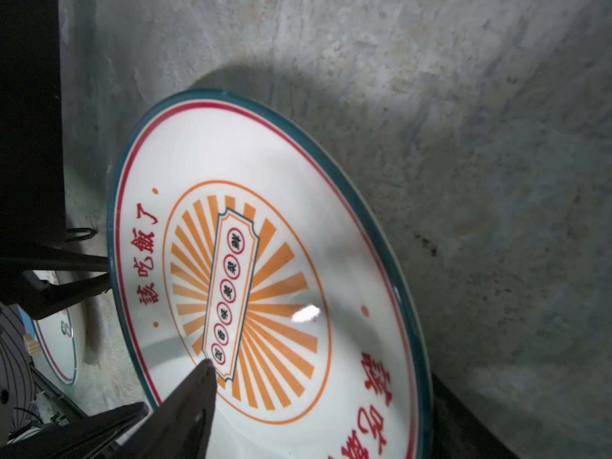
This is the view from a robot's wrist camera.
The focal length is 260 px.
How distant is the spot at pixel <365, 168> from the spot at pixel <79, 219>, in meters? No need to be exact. 0.30 m
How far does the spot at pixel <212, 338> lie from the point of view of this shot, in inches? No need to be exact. 6 in
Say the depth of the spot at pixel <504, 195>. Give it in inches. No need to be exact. 3 in
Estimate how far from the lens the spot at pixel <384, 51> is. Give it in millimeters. 82 mm
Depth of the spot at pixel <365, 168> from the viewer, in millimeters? 93 mm
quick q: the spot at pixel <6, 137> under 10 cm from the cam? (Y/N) N
